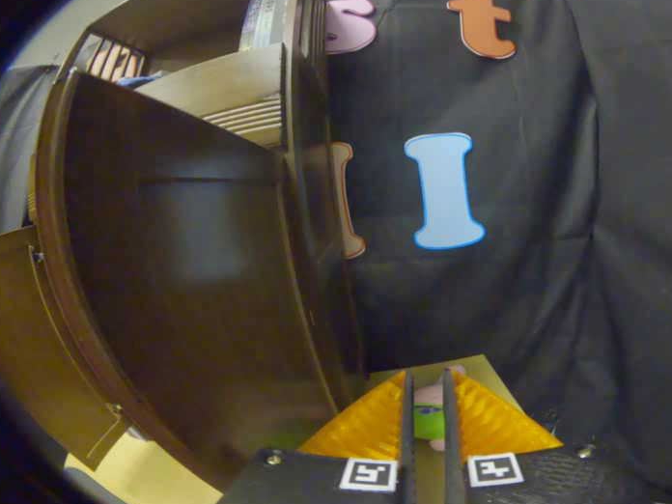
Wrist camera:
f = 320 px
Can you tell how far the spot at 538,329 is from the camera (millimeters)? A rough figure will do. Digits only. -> 718
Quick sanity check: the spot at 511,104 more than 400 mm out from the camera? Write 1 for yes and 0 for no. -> 1
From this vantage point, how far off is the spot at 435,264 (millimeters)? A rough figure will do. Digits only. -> 682
